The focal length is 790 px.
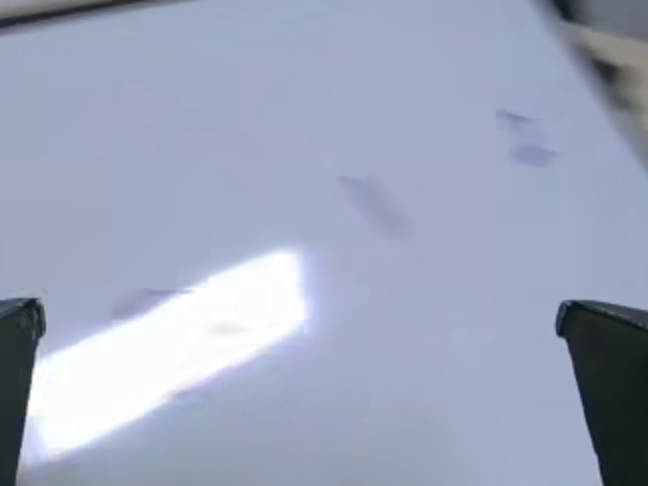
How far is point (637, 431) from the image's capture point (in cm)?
9.0

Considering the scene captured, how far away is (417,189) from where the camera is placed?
239 millimetres

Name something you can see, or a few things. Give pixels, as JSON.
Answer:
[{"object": "whiteboard", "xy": [261, 175]}]

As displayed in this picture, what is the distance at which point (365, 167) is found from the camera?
23.2cm

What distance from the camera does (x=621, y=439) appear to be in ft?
0.30

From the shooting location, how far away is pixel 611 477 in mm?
94
